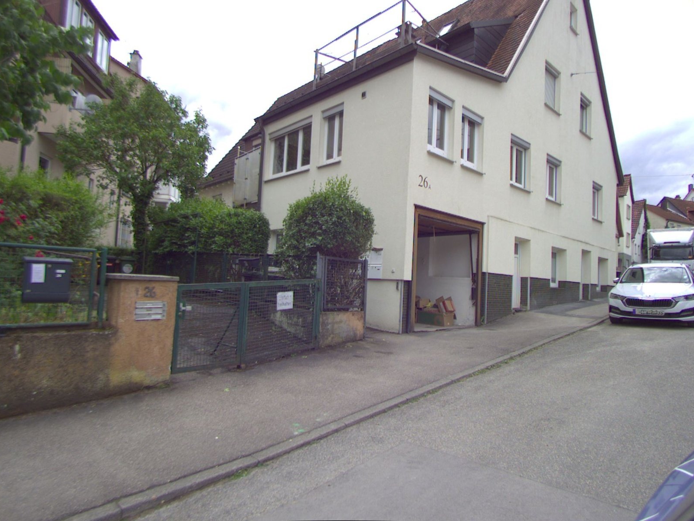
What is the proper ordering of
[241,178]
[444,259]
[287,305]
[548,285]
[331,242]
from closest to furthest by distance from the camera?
[331,242]
[287,305]
[444,259]
[548,285]
[241,178]

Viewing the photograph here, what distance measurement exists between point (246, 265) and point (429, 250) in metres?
5.61

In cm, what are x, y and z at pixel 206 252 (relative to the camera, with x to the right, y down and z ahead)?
(-347, -19, 1062)

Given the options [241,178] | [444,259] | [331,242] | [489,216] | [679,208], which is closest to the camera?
[331,242]

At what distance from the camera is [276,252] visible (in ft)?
27.1

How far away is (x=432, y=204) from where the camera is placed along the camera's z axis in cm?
953

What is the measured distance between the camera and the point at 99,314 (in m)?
4.76

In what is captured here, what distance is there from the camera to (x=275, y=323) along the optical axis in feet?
26.2

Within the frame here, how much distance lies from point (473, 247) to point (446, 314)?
183cm

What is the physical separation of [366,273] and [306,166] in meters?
3.89

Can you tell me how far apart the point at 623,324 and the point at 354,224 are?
24.0 ft

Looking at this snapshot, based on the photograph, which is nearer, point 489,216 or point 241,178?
point 489,216

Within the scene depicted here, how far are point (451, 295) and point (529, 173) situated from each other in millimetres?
4559

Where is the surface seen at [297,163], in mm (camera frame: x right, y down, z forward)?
(-1400, -2674, 12233)

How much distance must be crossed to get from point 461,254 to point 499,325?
86.5 inches

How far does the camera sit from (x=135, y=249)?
14.5 m

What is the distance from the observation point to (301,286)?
264 inches

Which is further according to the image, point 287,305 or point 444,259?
point 444,259

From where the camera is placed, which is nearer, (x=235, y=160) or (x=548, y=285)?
(x=548, y=285)

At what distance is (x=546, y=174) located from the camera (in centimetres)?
1343

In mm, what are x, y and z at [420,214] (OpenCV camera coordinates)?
(1586, -962, 9302)

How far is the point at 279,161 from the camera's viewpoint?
13543mm

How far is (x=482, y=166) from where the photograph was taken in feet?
36.4
